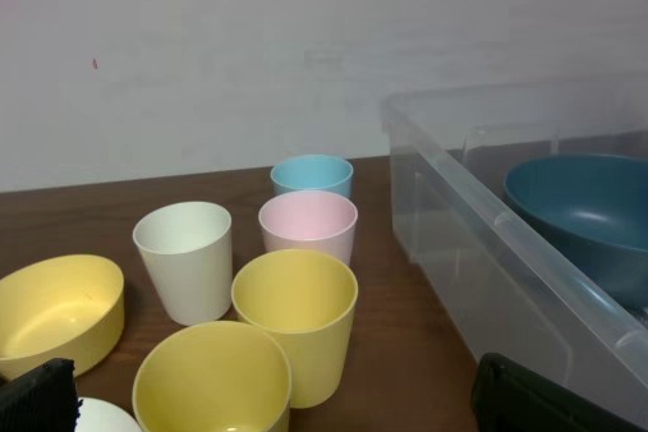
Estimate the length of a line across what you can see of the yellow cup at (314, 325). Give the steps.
Real size ≈ 9.0 cm
Opposite edges: (271, 252), (341, 372)
Apparent size = √((341 − 271)² + (372 − 252)²) = 139 px
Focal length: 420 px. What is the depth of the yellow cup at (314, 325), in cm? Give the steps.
Distance = focal length × real size / apparent size = 420 × 9.0 / 139 = 27.2 cm
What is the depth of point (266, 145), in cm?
59.7
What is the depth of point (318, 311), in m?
0.293
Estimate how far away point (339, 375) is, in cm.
27.6
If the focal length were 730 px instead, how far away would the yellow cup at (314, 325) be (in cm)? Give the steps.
Distance = focal length × real size / apparent size = 730 × 9.0 / 139 = 47.3 cm
